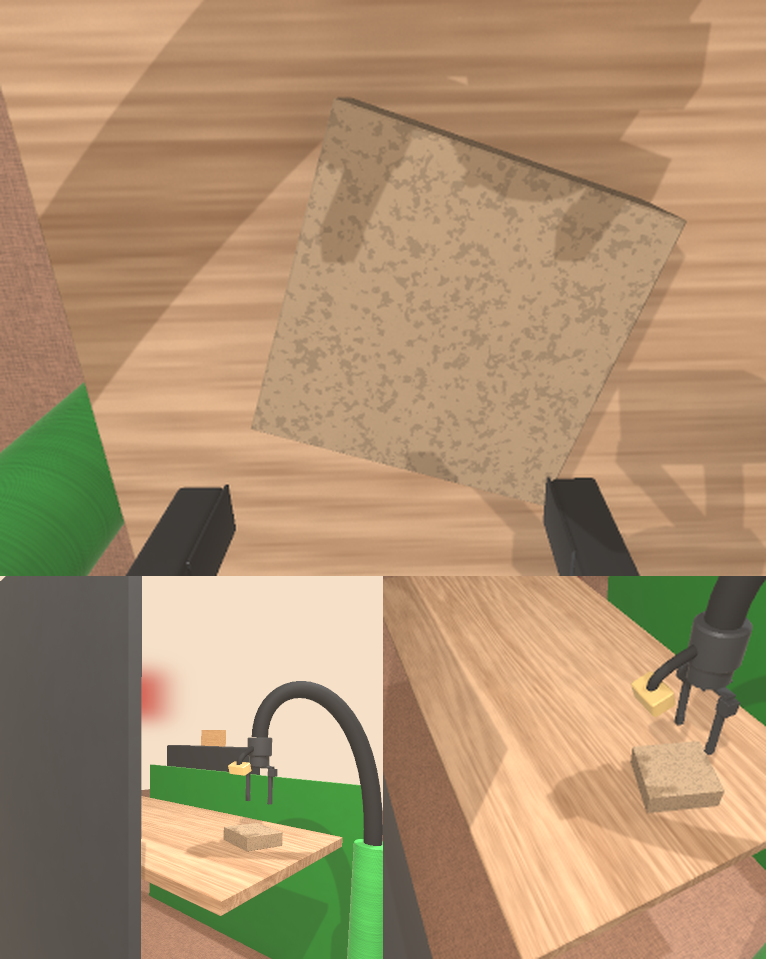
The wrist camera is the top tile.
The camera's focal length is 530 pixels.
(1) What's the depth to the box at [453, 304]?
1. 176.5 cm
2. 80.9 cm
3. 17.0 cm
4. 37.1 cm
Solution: 3. 17.0 cm
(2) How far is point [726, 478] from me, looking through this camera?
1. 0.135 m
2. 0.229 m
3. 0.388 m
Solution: 2. 0.229 m
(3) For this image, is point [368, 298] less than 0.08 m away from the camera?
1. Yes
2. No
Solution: 2. No
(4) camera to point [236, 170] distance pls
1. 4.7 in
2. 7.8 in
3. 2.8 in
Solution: 2. 7.8 in
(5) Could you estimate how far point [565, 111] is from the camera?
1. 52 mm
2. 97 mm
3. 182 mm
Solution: 3. 182 mm
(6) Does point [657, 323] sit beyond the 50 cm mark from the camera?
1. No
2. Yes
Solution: 1. No
